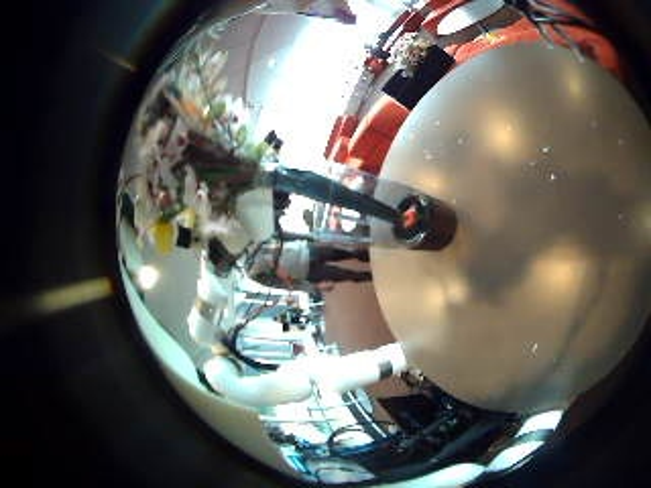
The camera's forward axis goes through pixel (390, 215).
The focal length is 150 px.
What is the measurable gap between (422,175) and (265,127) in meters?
5.510

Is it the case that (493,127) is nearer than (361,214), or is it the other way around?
(361,214)

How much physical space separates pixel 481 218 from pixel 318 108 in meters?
5.657

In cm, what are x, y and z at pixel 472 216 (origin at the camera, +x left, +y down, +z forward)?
(-16.1, 0.3, 27.6)

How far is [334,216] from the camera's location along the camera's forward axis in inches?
7.02

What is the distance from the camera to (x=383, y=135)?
145.9 cm

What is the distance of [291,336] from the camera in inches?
132.35

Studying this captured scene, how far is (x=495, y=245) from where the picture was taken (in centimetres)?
22.9

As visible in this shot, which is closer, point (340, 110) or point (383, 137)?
point (383, 137)

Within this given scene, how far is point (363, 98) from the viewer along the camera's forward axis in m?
4.415

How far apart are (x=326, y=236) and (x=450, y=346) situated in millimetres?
326

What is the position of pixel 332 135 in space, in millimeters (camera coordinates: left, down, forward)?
(1794, -2468, 4216)

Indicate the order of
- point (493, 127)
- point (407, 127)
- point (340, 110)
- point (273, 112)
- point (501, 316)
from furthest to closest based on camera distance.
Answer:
point (340, 110) > point (273, 112) > point (407, 127) > point (493, 127) > point (501, 316)

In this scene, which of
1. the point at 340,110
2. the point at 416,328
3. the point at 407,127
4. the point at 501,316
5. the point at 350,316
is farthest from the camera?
the point at 340,110

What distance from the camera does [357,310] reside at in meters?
2.243

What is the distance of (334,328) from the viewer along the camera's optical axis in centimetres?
304.1

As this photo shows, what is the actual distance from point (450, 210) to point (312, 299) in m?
5.473

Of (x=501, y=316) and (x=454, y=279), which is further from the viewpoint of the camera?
(x=454, y=279)

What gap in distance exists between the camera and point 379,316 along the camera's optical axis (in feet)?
5.703

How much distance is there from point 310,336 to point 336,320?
2.148 metres

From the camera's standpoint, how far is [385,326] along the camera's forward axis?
1.604m

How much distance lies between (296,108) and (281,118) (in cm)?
54.3

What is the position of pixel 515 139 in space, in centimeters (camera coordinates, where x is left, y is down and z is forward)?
(-23.4, -14.2, 21.4)
